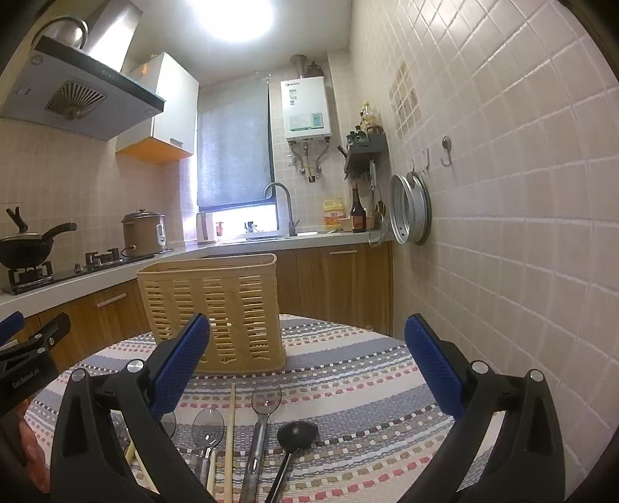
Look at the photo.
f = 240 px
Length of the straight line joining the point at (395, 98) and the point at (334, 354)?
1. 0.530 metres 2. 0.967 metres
2. 0.967 metres
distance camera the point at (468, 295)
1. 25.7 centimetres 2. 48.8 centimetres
2. 48.8 centimetres
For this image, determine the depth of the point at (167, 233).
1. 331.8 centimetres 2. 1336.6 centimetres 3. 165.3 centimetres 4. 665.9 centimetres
3. 165.3 centimetres
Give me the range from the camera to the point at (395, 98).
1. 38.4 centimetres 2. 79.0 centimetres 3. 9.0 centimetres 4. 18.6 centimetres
2. 79.0 centimetres
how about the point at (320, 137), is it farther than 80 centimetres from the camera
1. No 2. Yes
2. Yes
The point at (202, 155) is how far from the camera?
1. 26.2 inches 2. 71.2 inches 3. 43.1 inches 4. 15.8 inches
2. 71.2 inches
